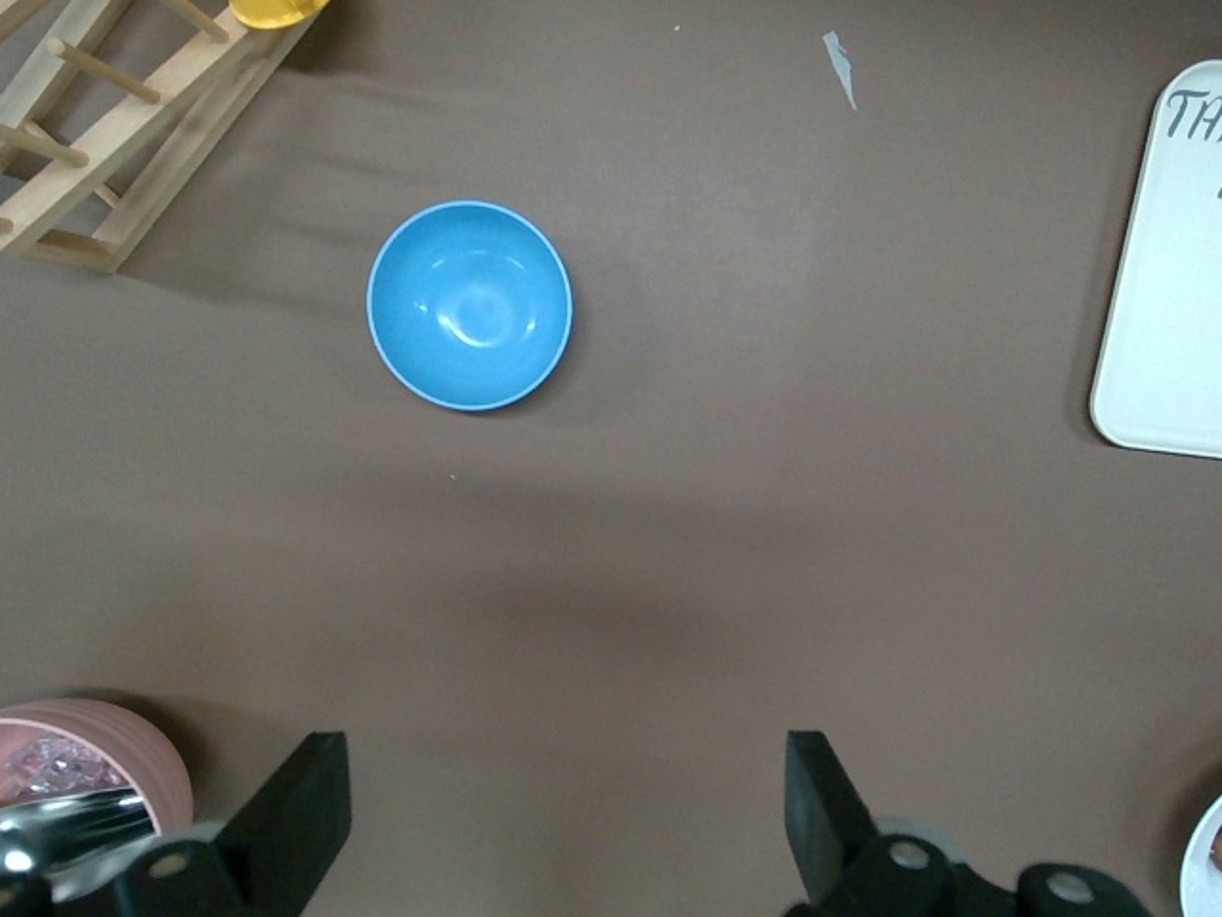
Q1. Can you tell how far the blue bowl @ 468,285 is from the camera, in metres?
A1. ~0.518 m

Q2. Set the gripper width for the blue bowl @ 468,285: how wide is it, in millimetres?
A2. ~134 mm

